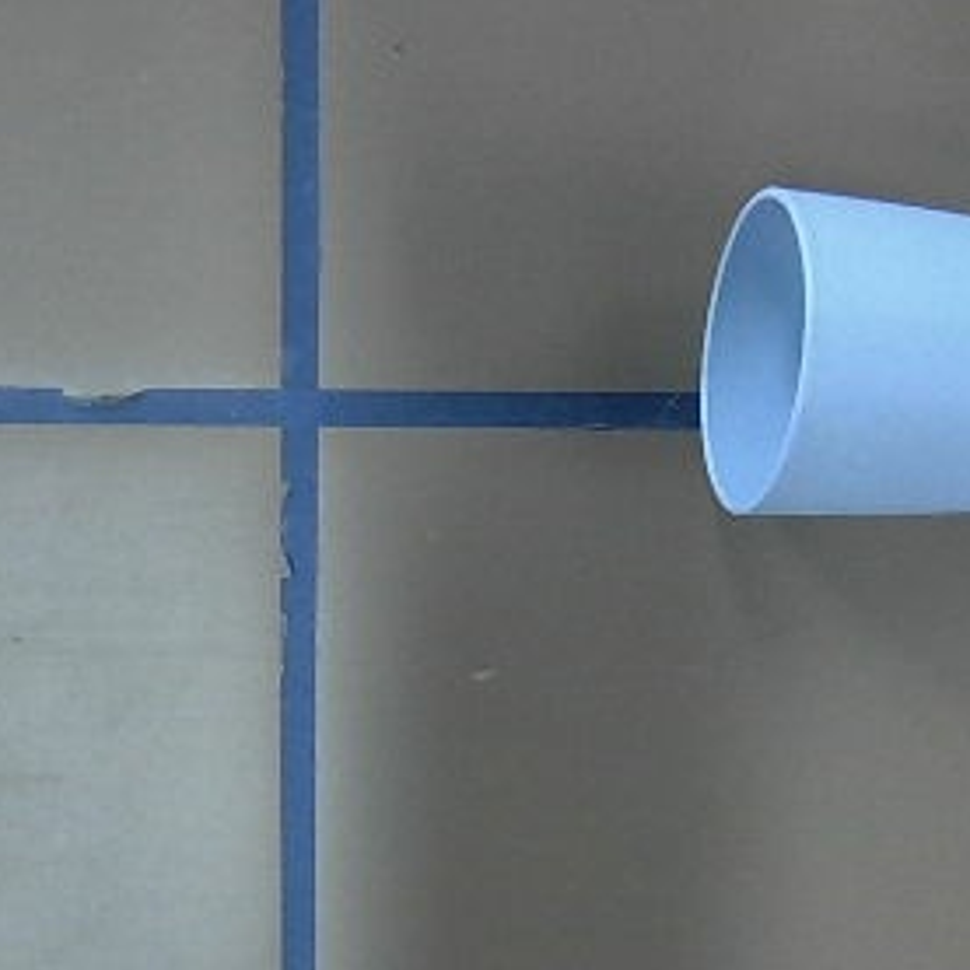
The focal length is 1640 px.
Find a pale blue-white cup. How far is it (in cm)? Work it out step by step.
Position in the image: (912, 358)
Edge pixels: (957, 215), (957, 509)
Size in pixels = 509 − 215 = 294 px
Real size ≈ 6.8 cm
Depth = focal length × real size ÷ size in pixels = 1640 × 6.8 ÷ 294 = 37.9 cm
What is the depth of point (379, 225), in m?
0.426
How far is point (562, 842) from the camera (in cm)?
46.1
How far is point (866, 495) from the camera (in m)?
0.384
